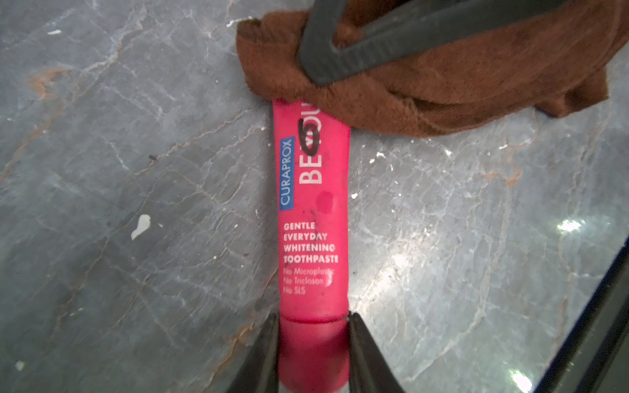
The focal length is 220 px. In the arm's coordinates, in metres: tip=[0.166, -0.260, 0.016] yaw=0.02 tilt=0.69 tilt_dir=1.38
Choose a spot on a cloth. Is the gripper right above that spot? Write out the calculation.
Cloth: at (442, 88)
Where the gripper would land: (313, 322)
Error right in the image ≈ 0.053 m
Error up in the image ≈ 0.093 m
Image right, in the arm's axes = (cos(yaw), sin(yaw)) = (cos(0.02), sin(0.02)) = (1.000, 0.020)
Image up, in the arm's axes = (-sin(yaw), cos(yaw)) = (-0.020, 1.000)
Move = error right * image right + error up * image up = 0.053 * (1.000, 0.020) + 0.093 * (-0.020, 1.000) = (0.051, 0.094) m
New position = tip + move = (0.166, -0.260) + (0.051, 0.094) = (0.217, -0.166) m
Distance to move = sqrt(0.051^2 + 0.094^2) = 0.107 m
Lined up (within 0.02 m)? 0.107 >= 0.02, so no
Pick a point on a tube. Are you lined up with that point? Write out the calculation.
Tube: at (311, 210)
Where the gripper would land: (313, 322)
Error right in the image ≈ -0.003 m
Error up in the image ≈ 0.043 m
Image right, in the arm's axes = (cos(yaw), sin(yaw)) = (cos(0.02), sin(0.02)) = (1.000, 0.020)
Image up, in the arm's axes = (-sin(yaw), cos(yaw)) = (-0.020, 1.000)
Move = error right * image right + error up * image up = -0.003 * (1.000, 0.020) + 0.043 * (-0.020, 1.000) = (-0.004, 0.043) m
New position = tip + move = (0.166, -0.260) + (-0.004, 0.043) = (0.162, -0.217) m
Distance to move = sqrt((-0.004)^2 + 0.043^2) = 0.043 m
Lined up (within 0.02 m)? 0.043 >= 0.02, so no
